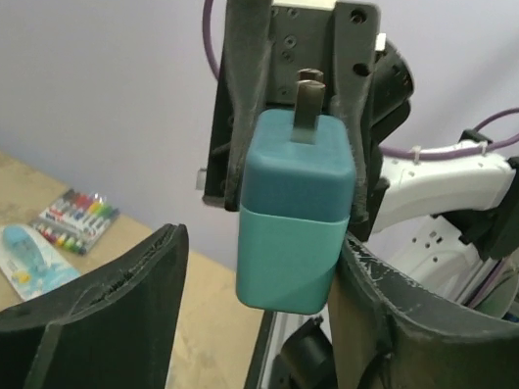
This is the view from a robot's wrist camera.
How far do the arm's fingertips sit from the metal prong at x=307, y=111?
about 55 millimetres

